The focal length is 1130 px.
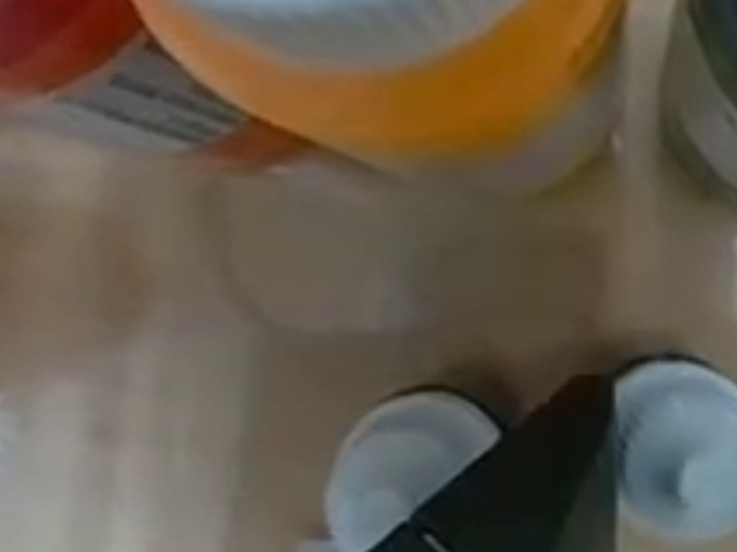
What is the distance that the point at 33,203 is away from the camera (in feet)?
0.544

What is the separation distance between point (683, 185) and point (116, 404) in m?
0.081

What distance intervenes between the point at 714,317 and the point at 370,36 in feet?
0.322

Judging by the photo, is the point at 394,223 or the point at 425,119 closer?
the point at 425,119

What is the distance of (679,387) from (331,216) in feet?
0.206

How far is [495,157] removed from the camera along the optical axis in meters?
0.098

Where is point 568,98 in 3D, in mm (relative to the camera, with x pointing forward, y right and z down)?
(88, 16, -14)

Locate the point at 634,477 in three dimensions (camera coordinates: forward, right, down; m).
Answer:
(0.107, 0.026, 0.019)

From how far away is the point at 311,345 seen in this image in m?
0.158

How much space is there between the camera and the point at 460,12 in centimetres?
6.1

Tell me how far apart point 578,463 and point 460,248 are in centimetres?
7.2

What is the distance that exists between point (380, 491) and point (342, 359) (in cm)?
4.4

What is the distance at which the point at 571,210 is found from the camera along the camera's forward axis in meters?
0.150

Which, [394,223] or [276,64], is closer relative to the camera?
[276,64]

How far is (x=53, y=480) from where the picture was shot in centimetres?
16.5

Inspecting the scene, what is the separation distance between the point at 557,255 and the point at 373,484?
0.050m

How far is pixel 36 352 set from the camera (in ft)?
0.543

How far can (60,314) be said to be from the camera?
0.165 m

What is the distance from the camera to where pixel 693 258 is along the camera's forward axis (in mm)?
147

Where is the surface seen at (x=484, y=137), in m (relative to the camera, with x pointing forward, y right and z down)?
(0.084, 0.009, -0.010)
